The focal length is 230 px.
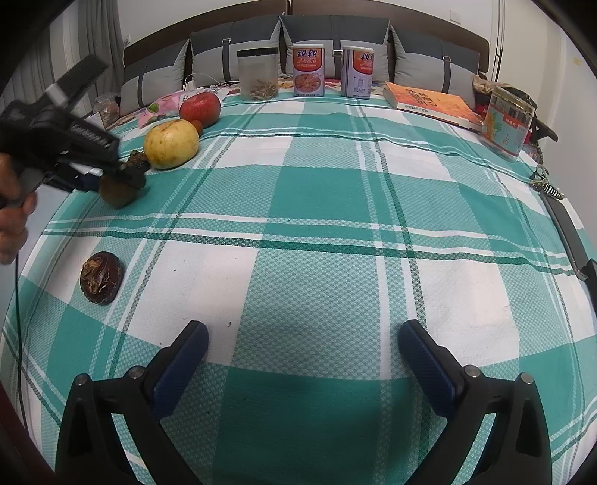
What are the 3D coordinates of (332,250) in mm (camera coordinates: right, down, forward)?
(19, -4, 143)

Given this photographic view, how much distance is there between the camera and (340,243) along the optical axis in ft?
0.480

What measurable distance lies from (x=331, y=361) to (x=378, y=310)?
0.038 m

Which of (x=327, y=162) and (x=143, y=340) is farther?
(x=327, y=162)

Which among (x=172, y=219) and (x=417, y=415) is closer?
(x=417, y=415)

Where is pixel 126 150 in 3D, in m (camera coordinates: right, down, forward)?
(-0.321, -0.194, 0.296)

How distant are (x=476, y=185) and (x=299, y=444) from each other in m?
0.278

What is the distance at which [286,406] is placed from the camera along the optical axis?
0.089 meters

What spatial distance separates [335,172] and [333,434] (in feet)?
0.640

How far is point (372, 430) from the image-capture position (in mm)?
79

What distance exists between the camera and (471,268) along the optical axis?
5.12 inches

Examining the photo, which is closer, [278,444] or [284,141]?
[278,444]

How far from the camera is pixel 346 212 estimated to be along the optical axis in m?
0.164

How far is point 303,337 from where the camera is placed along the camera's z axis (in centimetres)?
11.0

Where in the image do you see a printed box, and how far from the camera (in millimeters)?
(433, 103), 338 millimeters

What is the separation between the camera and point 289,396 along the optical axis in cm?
9.2

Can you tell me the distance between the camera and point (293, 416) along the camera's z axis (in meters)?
0.086

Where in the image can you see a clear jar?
[258,76]

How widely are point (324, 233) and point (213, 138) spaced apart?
22.7 centimetres
